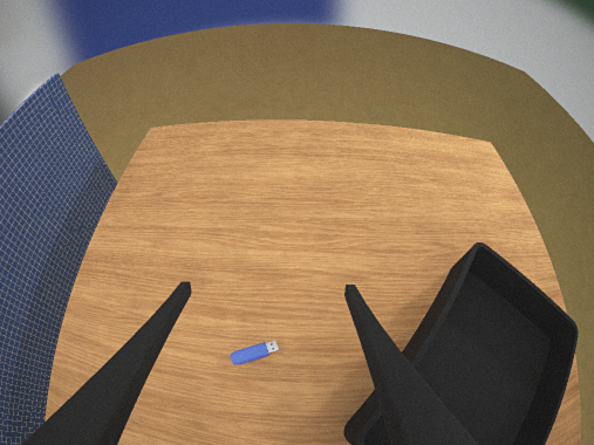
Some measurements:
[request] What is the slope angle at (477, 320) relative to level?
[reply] 0°.
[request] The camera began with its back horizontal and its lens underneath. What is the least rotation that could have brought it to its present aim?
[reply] 35°.
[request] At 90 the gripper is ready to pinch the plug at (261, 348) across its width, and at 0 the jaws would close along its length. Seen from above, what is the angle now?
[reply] 20°.
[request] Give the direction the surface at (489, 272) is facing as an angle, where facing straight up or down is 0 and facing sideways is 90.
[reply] 90°.
